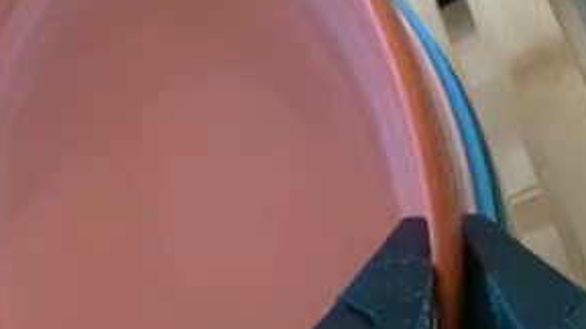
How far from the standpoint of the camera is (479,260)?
84 millimetres

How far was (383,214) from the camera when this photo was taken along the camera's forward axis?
4.99 inches

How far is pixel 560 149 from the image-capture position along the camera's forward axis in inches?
6.37

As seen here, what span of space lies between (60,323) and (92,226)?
2.9 cm

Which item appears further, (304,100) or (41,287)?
(41,287)

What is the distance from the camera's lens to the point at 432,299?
78mm

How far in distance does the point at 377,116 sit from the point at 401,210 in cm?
1.8

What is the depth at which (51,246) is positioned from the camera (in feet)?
0.652

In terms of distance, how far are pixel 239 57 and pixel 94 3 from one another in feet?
0.165

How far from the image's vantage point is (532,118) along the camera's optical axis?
0.167 meters

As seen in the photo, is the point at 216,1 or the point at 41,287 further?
the point at 41,287

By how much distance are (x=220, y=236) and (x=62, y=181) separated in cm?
5.9

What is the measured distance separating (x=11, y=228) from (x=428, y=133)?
0.506ft

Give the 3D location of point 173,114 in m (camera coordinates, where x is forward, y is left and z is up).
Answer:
(0.174, 0.030, 0.013)

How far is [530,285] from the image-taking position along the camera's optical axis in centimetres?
7.5

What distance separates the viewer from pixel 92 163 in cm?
19.3

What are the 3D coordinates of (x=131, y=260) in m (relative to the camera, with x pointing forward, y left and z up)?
(0.184, 0.042, -0.025)

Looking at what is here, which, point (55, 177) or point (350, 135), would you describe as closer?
point (350, 135)

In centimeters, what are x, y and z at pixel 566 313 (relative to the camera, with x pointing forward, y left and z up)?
(6.8, -2.9, -1.6)

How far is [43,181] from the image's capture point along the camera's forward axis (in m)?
0.201

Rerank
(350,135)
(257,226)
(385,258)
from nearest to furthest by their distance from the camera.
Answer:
(385,258) < (350,135) < (257,226)

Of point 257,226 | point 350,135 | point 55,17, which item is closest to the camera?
point 350,135

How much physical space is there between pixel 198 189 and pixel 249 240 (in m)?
0.021
